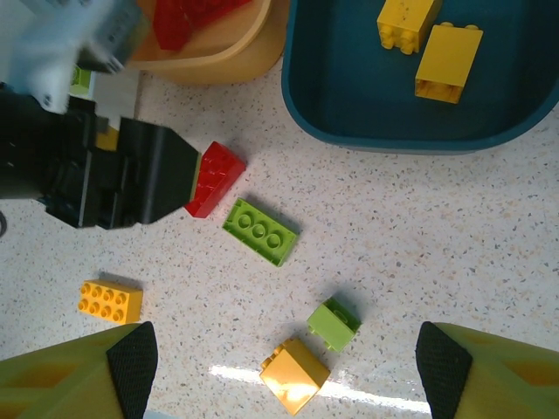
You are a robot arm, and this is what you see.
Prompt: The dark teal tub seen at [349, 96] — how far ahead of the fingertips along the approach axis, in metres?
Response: 0.226 metres.

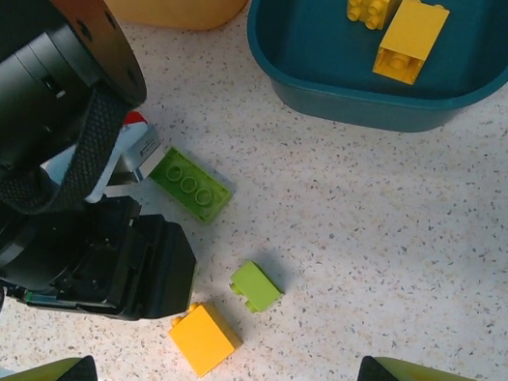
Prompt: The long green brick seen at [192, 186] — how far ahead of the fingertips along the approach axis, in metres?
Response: 0.217 metres.

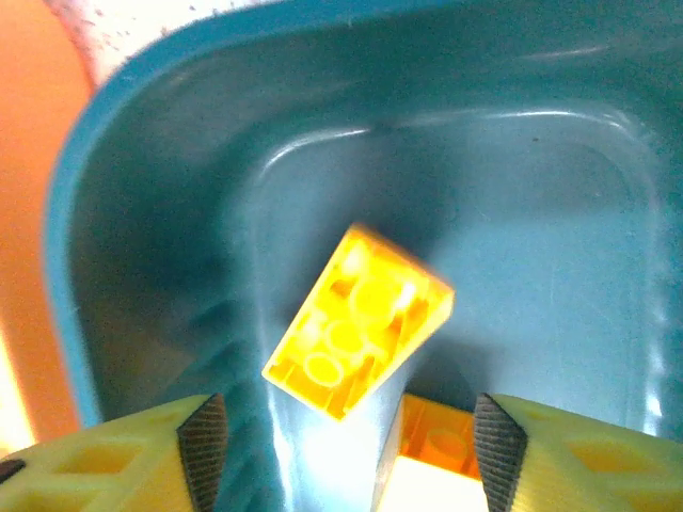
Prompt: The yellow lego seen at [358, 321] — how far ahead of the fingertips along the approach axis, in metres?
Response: 0.031 metres.

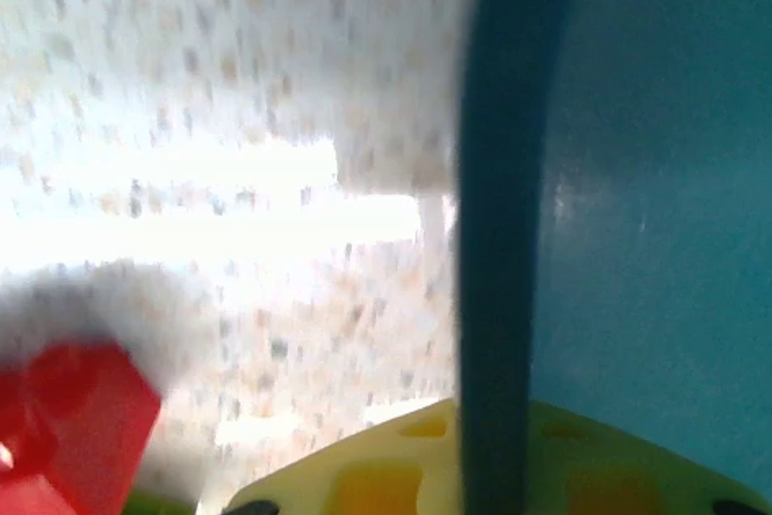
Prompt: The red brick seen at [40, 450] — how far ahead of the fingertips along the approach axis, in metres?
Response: 0.005 metres.

